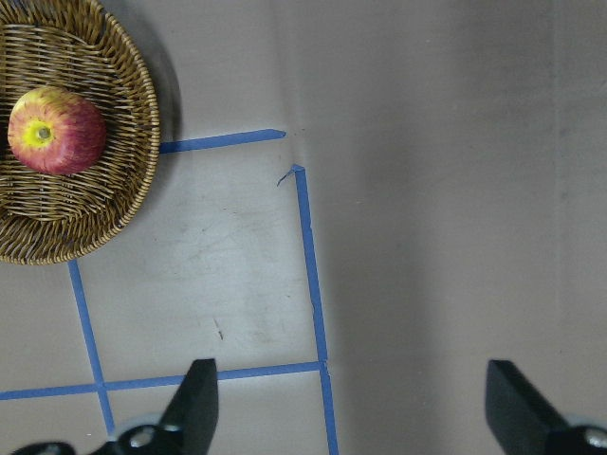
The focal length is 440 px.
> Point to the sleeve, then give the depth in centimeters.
Sleeve not visible.
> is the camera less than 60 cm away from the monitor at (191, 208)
Not visible.
> Find the distance between the apple at (54, 131) and the camera.
34.5 cm.
